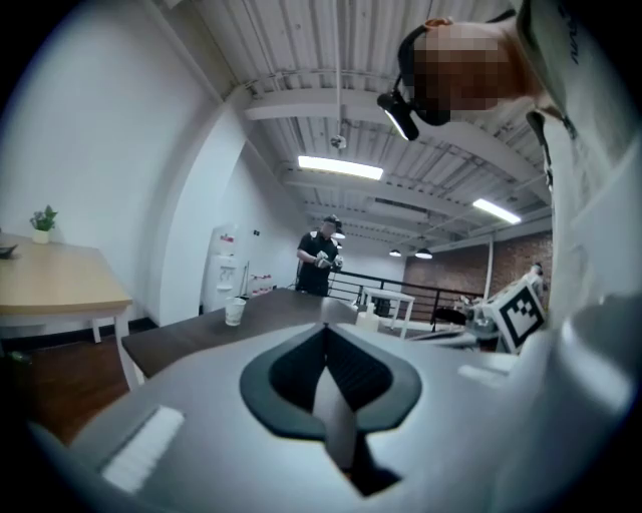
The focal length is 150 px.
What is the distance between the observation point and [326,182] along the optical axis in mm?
2760

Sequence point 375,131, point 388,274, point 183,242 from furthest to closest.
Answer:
1. point 388,274
2. point 375,131
3. point 183,242

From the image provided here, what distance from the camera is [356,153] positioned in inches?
79.89

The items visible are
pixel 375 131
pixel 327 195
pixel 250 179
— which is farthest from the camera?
pixel 327 195

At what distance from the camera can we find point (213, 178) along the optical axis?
117.7cm

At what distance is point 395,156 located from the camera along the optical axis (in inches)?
73.95

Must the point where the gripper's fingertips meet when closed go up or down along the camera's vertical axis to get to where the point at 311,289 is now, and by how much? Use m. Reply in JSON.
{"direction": "down", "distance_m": 0.326}

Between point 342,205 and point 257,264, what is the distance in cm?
282.4

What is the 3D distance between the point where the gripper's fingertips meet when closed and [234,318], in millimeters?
460

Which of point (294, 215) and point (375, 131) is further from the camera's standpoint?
point (294, 215)

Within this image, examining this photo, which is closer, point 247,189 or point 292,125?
point 292,125

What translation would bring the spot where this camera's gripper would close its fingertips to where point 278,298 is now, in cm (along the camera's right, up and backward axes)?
(-28.0, -23.4, -79.3)

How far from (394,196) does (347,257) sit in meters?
2.645

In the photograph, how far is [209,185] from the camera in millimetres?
1158

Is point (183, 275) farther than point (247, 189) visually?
No

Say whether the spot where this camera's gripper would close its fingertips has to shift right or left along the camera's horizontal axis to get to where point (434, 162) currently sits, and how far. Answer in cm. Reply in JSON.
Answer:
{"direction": "right", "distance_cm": 164.6}

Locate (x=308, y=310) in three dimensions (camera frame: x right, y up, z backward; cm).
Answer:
(-7.4, -32.1, -80.2)

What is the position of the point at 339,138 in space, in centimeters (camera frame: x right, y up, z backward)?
(17.8, 114.1, -129.7)

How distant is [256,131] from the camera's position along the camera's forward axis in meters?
1.665

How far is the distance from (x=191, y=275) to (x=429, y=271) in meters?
6.143

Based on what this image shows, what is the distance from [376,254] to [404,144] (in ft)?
11.788

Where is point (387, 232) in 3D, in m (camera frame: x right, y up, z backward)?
(2.134, 0.630, -4.630)

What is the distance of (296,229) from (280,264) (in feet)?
4.014

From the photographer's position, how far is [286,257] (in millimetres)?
4075

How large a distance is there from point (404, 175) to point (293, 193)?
256.7cm

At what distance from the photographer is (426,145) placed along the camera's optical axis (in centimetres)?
148.0

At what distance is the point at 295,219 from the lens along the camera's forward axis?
4.255m
